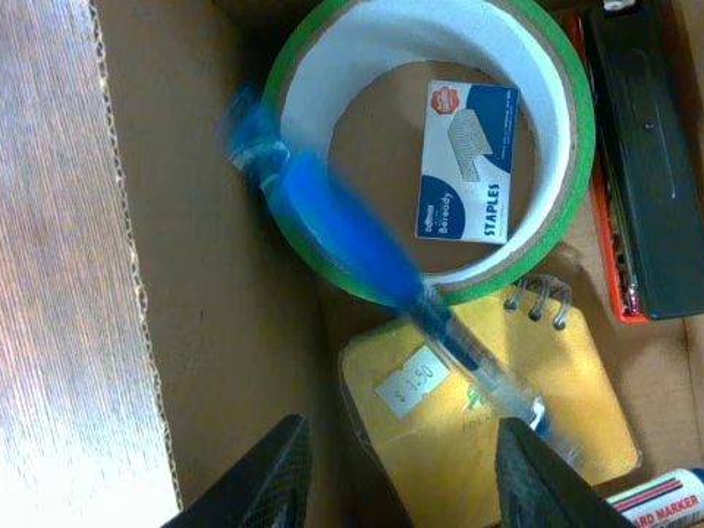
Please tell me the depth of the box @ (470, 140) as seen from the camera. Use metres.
0.158 metres
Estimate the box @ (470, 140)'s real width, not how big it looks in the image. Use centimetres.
2.9 centimetres
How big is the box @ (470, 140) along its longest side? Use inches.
2.0 inches
